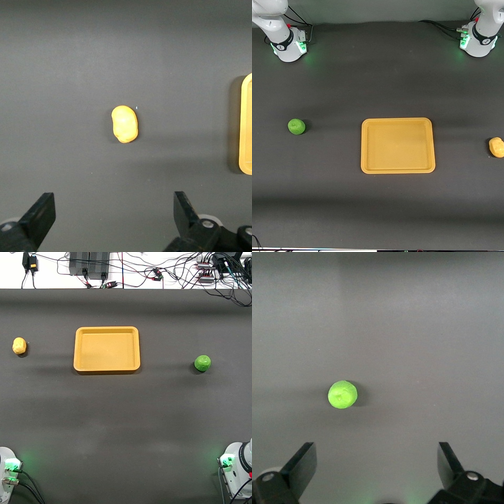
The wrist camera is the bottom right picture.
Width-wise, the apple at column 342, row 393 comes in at 8 cm.
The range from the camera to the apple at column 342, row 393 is 54 cm.
